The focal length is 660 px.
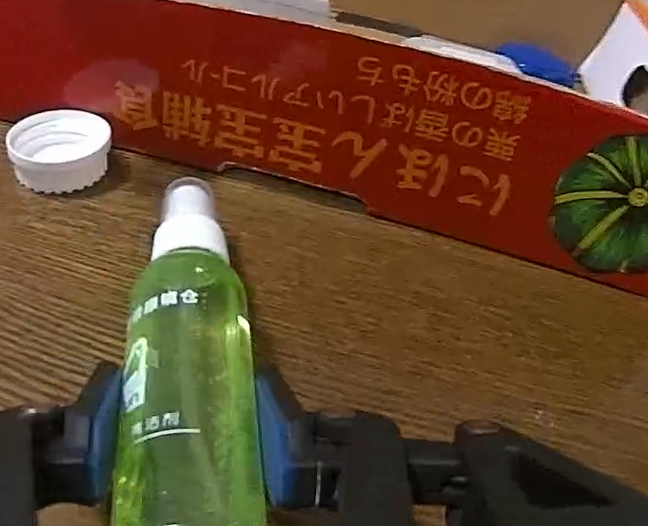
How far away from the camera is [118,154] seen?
0.843 feet

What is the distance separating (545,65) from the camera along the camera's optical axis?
0.376 metres

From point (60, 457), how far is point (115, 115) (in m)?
0.189

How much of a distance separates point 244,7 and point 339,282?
14.0cm

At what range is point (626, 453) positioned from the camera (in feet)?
0.594

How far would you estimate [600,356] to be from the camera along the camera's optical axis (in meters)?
0.212

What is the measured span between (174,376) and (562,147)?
0.153 metres

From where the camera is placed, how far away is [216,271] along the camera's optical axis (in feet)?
0.517

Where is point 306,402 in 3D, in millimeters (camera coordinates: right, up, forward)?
(-4, -38, 179)

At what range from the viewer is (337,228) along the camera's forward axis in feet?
0.796

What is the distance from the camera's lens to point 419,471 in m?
0.091

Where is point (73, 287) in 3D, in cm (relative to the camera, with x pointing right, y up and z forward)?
(-7.8, -0.8, 19.6)

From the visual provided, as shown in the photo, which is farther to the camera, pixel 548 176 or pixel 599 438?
pixel 548 176

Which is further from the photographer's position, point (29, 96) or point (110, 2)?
point (29, 96)

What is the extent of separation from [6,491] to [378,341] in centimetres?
14.5

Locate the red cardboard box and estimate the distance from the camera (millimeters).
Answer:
(364, 122), 224 millimeters

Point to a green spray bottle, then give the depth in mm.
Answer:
(187,342), 133 mm

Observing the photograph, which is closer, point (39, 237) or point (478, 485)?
point (478, 485)

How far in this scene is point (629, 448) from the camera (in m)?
0.183
